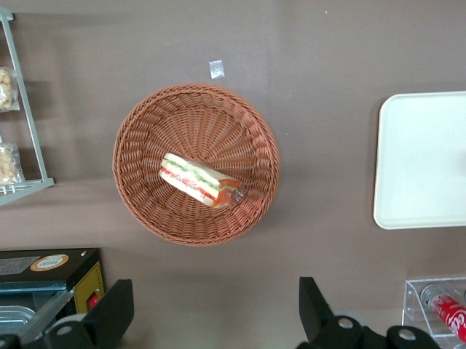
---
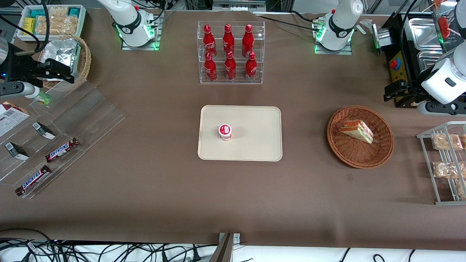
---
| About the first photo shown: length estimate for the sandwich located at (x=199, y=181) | 16 cm |
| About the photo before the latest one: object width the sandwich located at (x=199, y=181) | 6 cm |
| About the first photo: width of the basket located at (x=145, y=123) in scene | 30 cm |
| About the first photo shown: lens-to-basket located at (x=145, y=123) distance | 51 cm |
